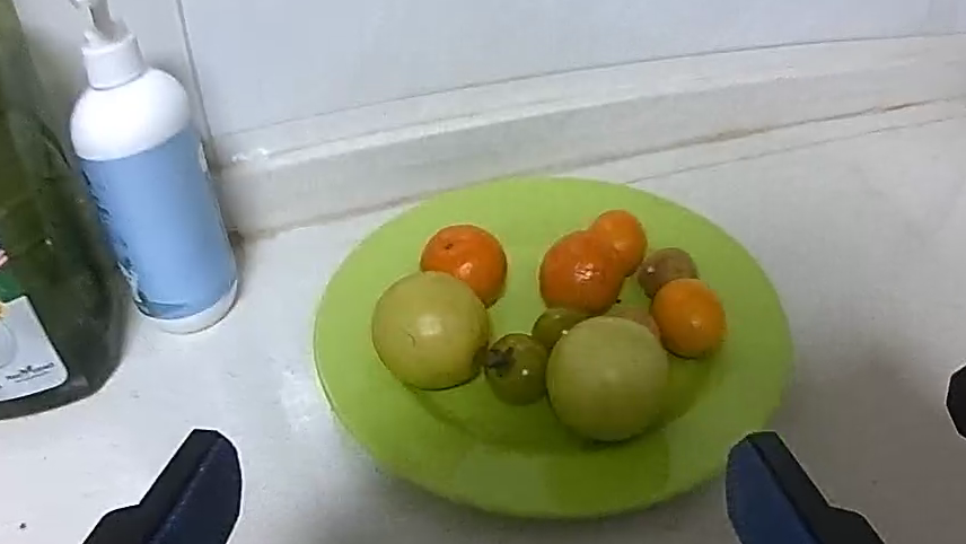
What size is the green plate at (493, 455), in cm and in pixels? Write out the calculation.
Physical size ≈ 21.6 cm
Edge pixels: (314, 348), (790, 348)
Apparent size = 790 - 314 = 476 px
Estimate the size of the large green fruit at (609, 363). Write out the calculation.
Physical size ≈ 4.7 cm
Edge pixels: (598, 441), (616, 319)
Apparent size = √((616 - 598)² + (441 - 319)²) = 123 px
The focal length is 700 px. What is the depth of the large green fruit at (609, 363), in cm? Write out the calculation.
Depth = focal length · physical size / apparent size = 700 · 4.7 / 123 = 26.7 cm
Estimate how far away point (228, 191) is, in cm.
38.8
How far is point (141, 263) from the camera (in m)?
0.31
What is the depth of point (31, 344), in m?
0.27
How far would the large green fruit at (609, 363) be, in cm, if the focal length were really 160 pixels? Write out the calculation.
Depth = focal length · physical size / apparent size = 160 · 4.7 / 123 = 6.1 cm
